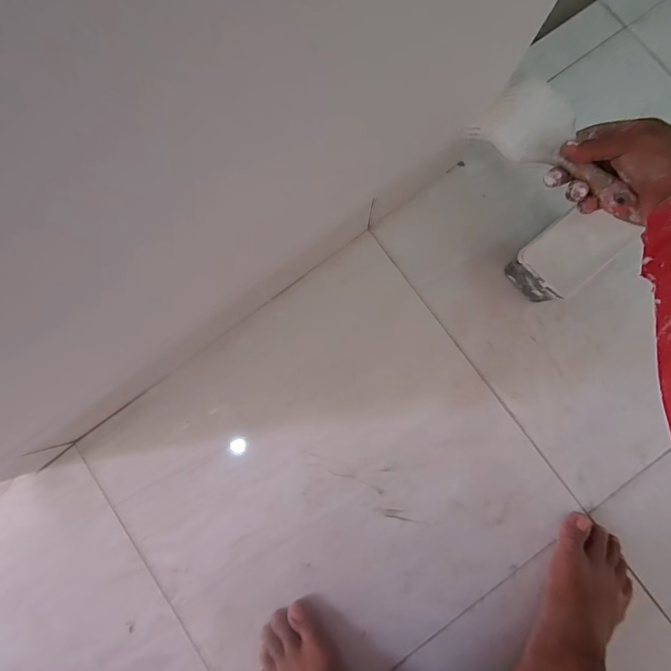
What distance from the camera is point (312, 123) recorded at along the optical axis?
0.386 metres

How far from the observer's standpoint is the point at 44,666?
1.401 feet

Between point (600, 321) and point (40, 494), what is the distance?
790 mm

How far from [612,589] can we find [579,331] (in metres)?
0.311

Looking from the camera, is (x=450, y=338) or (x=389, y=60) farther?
(x=450, y=338)

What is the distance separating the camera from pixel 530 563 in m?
0.432

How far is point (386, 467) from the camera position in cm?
45.1

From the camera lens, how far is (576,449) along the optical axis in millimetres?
447

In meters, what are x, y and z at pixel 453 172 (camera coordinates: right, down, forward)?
(0.172, -0.238, 0.490)

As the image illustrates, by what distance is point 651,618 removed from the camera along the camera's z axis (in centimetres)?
42.1

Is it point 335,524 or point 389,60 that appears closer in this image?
point 389,60

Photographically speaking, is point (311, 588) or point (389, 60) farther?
point (311, 588)

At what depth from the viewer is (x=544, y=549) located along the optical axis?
0.433m

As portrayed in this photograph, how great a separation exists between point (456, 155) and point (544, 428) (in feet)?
1.295

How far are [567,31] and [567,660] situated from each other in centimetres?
81.1

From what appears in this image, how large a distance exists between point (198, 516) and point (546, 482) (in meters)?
0.458

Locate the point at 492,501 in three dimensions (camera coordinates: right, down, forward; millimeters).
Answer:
(206, 217, 448)

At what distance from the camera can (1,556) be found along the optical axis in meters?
0.446

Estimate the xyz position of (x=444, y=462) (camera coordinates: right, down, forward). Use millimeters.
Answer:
(146, 169, 455)

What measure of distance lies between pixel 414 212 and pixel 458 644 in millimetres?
567

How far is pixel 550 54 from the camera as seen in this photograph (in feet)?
1.623
